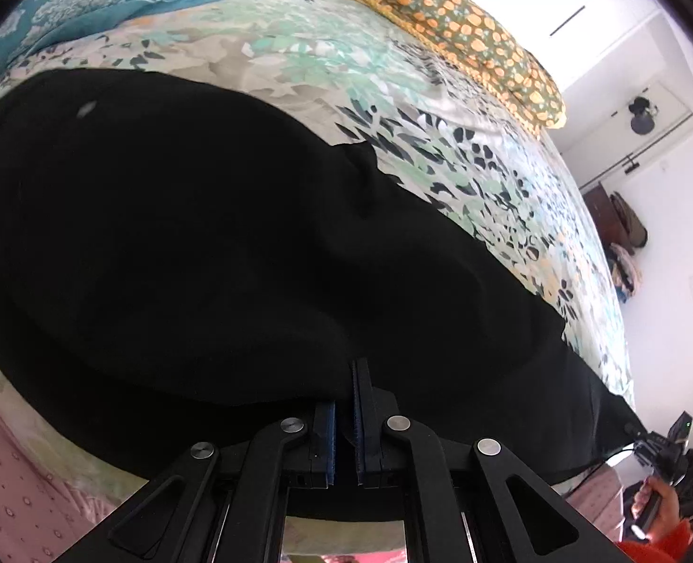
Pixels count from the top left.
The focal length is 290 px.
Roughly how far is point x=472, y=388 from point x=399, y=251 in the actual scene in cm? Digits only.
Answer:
9.9
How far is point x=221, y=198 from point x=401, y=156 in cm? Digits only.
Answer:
24.9
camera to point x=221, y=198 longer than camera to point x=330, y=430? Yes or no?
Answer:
yes
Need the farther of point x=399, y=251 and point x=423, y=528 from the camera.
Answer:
point x=399, y=251
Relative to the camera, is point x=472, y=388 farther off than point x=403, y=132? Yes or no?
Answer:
no
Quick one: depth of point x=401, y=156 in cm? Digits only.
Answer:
31.6
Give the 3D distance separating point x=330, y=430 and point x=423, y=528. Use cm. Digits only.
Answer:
4.2
